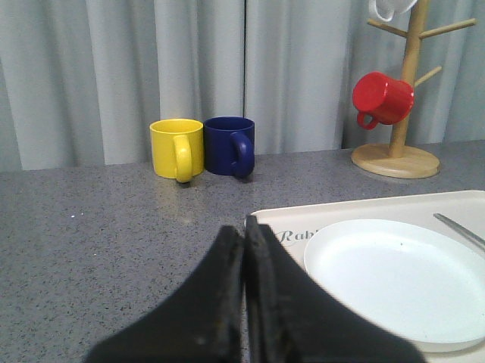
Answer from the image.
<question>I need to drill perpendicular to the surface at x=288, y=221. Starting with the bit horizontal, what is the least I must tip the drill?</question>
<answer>Approximately 87 deg.</answer>
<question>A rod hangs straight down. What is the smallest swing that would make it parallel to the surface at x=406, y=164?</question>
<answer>Approximately 89 deg.</answer>
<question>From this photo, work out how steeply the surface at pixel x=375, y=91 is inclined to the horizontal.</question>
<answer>Approximately 69 deg.</answer>
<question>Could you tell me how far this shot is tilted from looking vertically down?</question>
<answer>Approximately 65 deg.</answer>
